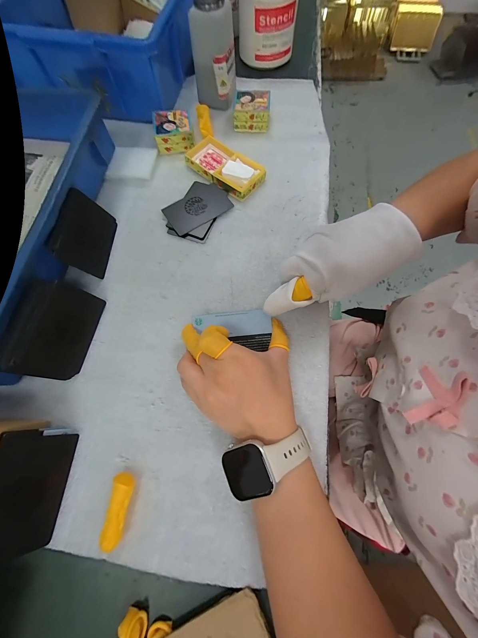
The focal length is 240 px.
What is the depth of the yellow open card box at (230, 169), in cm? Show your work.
Edge pixels: (193, 147), (258, 187)
True size ≈ 10.7 cm
Size in the image = √((258 − 193)² + (187 − 147)²) = 76 px
Depth = focal length × true size ÷ size in the image = 240 × 10.7 ÷ 76 = 33.8 cm
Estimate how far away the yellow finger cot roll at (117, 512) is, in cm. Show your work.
Edge pixels: (127, 471), (107, 553)
True size ≈ 7.1 cm
Size in the image = √((127 − 107)² + (553 − 471)²) = 84 px
Depth = focal length × true size ÷ size in the image = 240 × 7.1 ÷ 84 = 20.3 cm
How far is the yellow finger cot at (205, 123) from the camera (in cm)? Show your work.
Edge pixels: (201, 104), (206, 137)
True size ≈ 5.2 cm
Size in the image = √((206 − 201)² + (137 − 104)²) = 33 px
Depth = focal length × true size ÷ size in the image = 240 × 5.2 ÷ 33 = 37.8 cm
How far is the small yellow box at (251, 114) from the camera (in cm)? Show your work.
Edge pixels: (254, 90), (254, 133)
True size ≈ 6.7 cm
Size in the image = 133 − 90 = 43 px
Depth = focal length × true size ÷ size in the image = 240 × 6.7 ÷ 43 = 37.4 cm
